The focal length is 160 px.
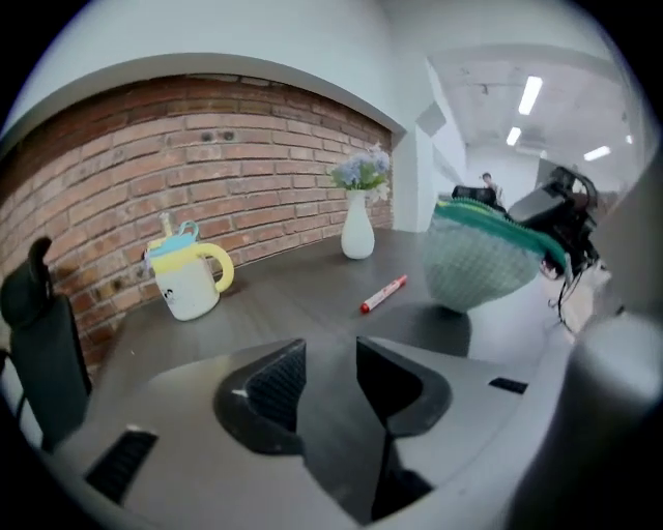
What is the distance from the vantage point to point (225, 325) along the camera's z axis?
23.9cm

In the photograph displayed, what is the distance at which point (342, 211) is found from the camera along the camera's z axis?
2.569 ft

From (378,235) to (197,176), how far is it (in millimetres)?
748

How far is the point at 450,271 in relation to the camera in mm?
155

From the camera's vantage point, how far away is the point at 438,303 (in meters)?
0.245

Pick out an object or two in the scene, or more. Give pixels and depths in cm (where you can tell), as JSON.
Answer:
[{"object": "red pen", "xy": [381, 294], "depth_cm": 27.1}, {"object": "pouch", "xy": [482, 264]}]

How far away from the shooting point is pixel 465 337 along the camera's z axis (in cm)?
16.9

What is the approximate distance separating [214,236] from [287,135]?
0.463 m

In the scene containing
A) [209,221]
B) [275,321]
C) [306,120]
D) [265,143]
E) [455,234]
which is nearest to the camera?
[455,234]

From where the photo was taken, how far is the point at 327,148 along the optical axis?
24.78 inches

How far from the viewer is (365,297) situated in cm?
29.2

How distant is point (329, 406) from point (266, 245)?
0.537 metres

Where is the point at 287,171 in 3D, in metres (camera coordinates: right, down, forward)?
(-0.172, -0.359, 0.538)

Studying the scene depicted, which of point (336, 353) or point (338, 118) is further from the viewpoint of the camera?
point (338, 118)

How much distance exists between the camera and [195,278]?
0.248 metres

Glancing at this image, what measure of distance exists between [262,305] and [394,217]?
1.157m

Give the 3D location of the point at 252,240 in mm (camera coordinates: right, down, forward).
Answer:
(-282, -84, 513)

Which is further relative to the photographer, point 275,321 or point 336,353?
point 275,321
